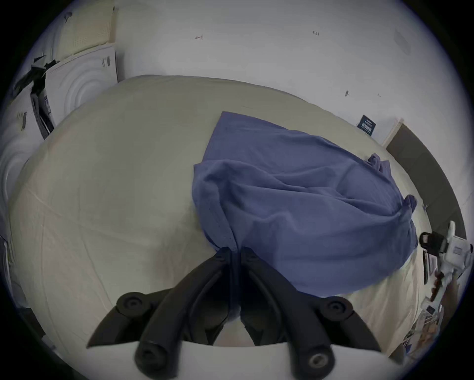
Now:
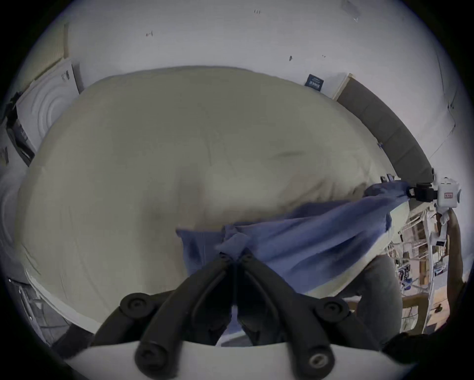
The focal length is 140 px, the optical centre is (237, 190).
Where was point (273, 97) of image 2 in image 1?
[331, 139]
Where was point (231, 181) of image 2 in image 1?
hidden
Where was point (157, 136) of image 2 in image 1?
[162, 170]
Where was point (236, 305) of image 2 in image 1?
on the gripper
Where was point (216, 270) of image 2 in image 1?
on the gripper
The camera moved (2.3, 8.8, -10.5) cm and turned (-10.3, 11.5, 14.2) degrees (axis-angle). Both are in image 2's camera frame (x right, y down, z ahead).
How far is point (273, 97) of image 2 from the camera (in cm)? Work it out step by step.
In image 1: (331, 139)
Lens distortion: too large to triangulate
Depth ≈ 48.2 cm
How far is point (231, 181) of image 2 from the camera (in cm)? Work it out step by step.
In image 1: hidden, so can't triangulate
Depth ≈ 23.9 cm
